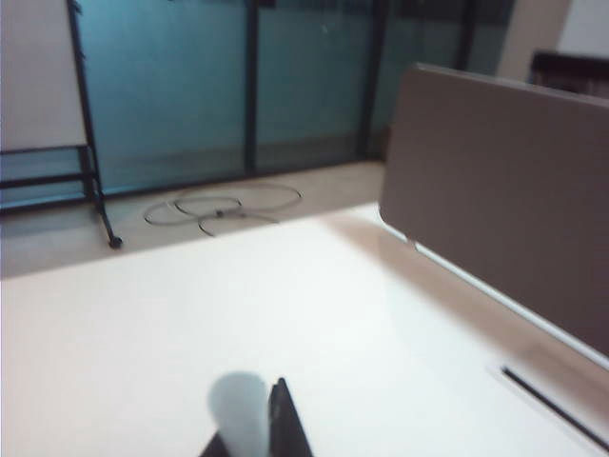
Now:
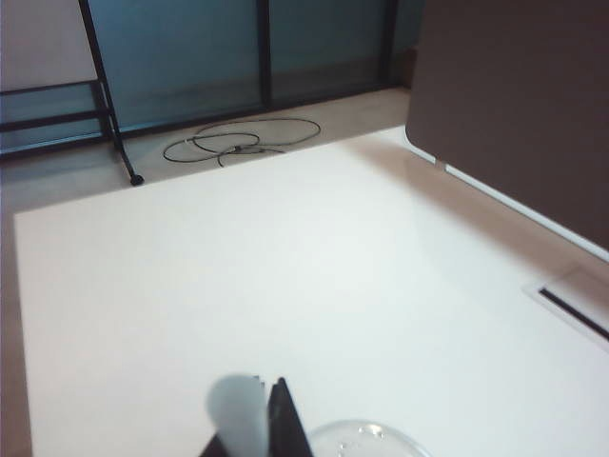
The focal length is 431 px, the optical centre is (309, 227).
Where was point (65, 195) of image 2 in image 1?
[41, 255]
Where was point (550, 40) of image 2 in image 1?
[503, 142]
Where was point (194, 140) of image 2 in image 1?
[176, 203]
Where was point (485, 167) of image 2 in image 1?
[452, 248]
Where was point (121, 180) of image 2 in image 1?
[99, 241]
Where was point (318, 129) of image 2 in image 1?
[299, 197]
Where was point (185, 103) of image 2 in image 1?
[170, 168]
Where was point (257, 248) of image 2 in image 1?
[235, 321]
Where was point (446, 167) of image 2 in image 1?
[416, 245]
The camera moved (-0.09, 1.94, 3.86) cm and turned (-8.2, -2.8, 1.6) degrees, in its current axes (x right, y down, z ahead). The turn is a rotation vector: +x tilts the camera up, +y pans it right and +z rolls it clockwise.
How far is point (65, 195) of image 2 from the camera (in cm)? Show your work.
In image 1: (41, 255)
Lens distortion: small
With the camera's turn undone = (41, 255) rotated by (8.2, 2.8, -1.6) degrees = (69, 200)
Shift in y = 200 - 195 = 5 px, too small to triangulate
Depth ~ 203.7 cm
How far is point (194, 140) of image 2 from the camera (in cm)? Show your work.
In image 1: (176, 203)
Lens distortion: small
With the camera's turn undone = (176, 203) rotated by (8.2, 2.8, -1.6) degrees = (195, 144)
Shift in y = 144 - 140 = 4 px, too small to triangulate
Depth ~ 255.2 cm
